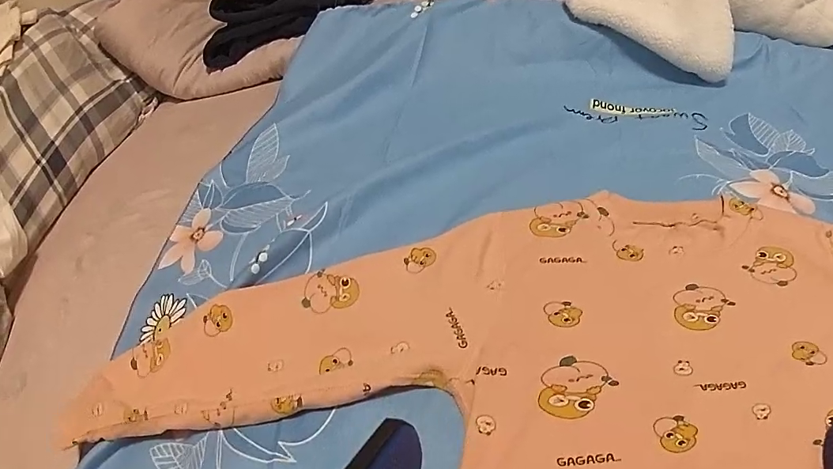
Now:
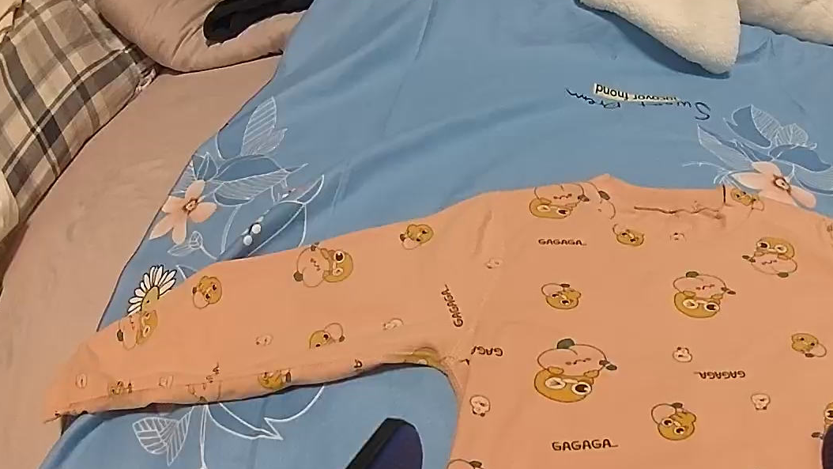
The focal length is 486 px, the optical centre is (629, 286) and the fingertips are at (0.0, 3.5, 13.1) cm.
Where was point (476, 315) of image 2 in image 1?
[480, 336]
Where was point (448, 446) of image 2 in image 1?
[456, 465]
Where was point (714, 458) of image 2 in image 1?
out of view
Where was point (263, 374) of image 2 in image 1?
[275, 399]
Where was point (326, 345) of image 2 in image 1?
[336, 369]
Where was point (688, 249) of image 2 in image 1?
[688, 262]
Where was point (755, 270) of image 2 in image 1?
[755, 279]
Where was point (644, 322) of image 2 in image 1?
[645, 337]
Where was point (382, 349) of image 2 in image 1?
[390, 373]
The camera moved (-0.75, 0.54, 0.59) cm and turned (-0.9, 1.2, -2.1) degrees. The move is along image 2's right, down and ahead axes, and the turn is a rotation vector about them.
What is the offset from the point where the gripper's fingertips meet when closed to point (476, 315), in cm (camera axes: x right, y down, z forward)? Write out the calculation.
Match in image 1: (480, 336)
Lens distortion: small
With the camera's turn undone = (480, 336) rotated by (0.9, -1.2, 2.1) degrees = (467, 323)
Disparity in x = 467 - 476 = -9 px, too small to triangulate
Depth by eye ≈ 29.6 cm
Right of the camera ≈ -9.7 cm
Down from the camera ≈ 1.8 cm
Offset = (right, down, depth) - fingertips = (-9.7, 1.8, 29.6) - (0.0, 3.5, 13.1) = (-9.7, -1.7, 16.5) cm
Between the fingers? no
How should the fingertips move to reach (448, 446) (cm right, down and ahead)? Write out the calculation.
Match in image 1: (456, 465)
Lens distortion: too large to triangulate
Depth by eye ≈ 23.9 cm
Right of the camera ≈ -9.8 cm
Down from the camera ≈ 8.6 cm
Offset = (right, down, depth) - fingertips = (-9.8, 8.6, 23.9) - (0.0, 3.5, 13.1) = (-9.8, 5.1, 10.8) cm
Between the fingers? no
